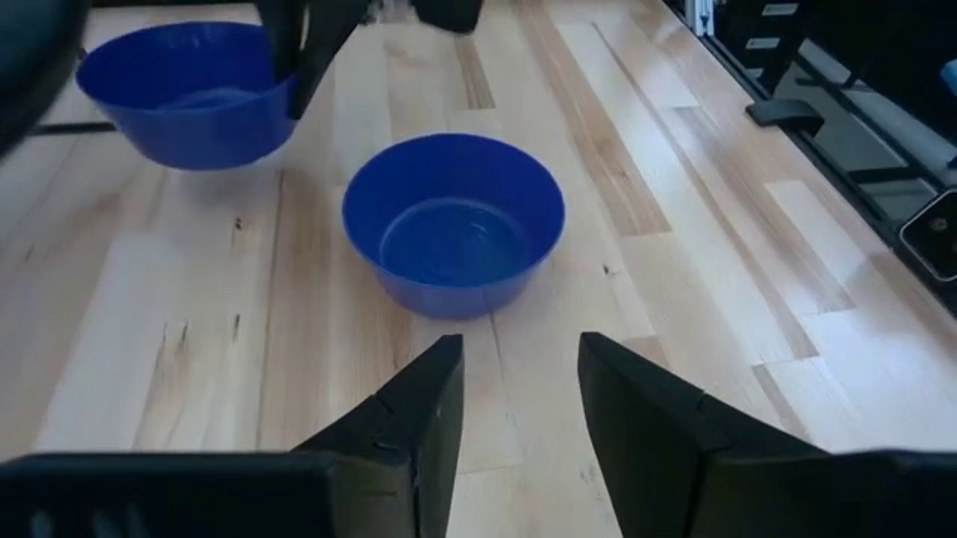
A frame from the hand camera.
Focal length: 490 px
Lateral offset, tool tip to the blue bowl @ (453, 206) (centimeters)? No need to be exact.
Answer:
3 cm left
What distance is the blue bowl @ (453, 206) from the camera at (centimeters)? No need to be exact.
Answer:
32 cm
